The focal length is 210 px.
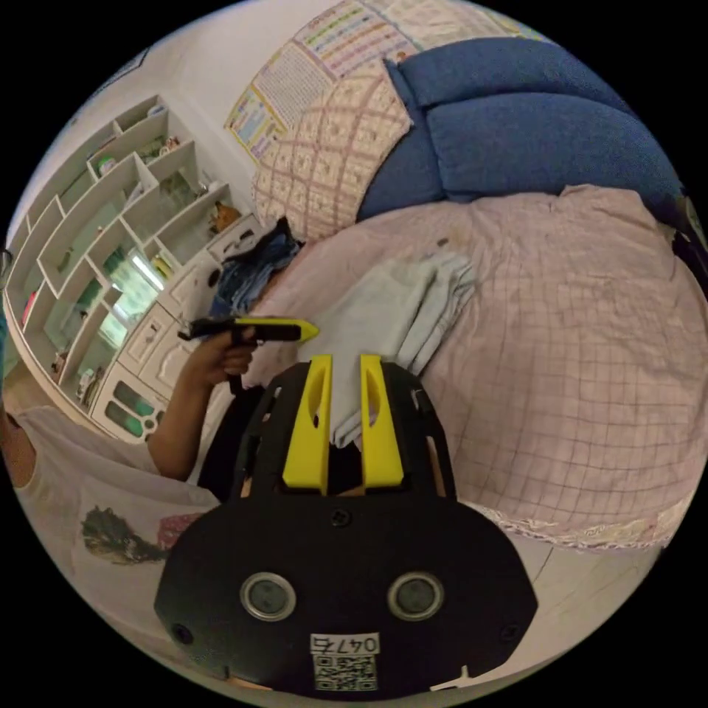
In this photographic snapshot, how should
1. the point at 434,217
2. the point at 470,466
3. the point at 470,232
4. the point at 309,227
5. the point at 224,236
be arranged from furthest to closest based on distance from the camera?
the point at 224,236
the point at 309,227
the point at 434,217
the point at 470,232
the point at 470,466

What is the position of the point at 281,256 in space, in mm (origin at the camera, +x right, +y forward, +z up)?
(-516, 1263, 718)

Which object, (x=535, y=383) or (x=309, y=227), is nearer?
(x=535, y=383)

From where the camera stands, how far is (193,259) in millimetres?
1573

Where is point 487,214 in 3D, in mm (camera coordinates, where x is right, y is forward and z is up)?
(441, 522, 502)

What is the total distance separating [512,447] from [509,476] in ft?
0.123

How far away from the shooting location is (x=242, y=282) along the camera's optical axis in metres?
1.198

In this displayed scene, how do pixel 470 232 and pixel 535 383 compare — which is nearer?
pixel 535 383

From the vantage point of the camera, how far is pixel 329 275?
0.815 meters

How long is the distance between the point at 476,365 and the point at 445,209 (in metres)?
0.779

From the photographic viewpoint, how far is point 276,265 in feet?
4.162

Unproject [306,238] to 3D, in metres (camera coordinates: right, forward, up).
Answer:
(-0.355, 1.288, 0.860)

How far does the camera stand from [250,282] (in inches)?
48.06

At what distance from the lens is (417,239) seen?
633mm

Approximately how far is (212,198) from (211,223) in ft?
1.913

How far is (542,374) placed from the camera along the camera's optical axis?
227 millimetres

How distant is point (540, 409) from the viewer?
0.680 ft

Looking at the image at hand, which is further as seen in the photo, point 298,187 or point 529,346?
point 298,187

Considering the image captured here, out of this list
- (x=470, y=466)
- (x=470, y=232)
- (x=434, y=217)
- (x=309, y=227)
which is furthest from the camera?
(x=309, y=227)

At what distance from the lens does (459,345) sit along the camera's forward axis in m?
0.331

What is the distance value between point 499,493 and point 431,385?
0.186 m

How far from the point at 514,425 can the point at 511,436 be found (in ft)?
0.047

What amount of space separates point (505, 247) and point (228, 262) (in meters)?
1.432
